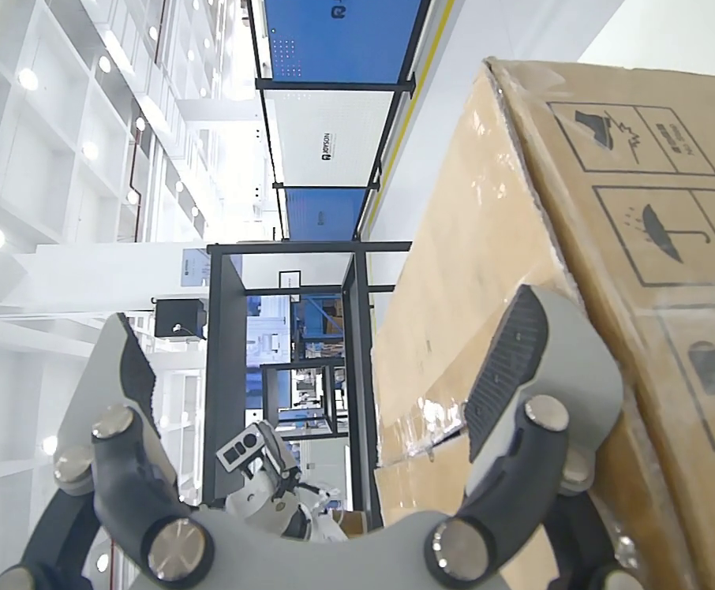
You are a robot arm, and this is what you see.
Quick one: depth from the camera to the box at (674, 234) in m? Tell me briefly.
Its depth is about 0.097 metres.

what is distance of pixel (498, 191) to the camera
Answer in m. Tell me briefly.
0.122 metres from the camera.

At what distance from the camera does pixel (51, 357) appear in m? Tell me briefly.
Roughly 3.733 metres.

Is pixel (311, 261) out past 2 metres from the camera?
Yes.

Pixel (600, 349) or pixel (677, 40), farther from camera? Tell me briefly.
Pixel (677, 40), I'd say.

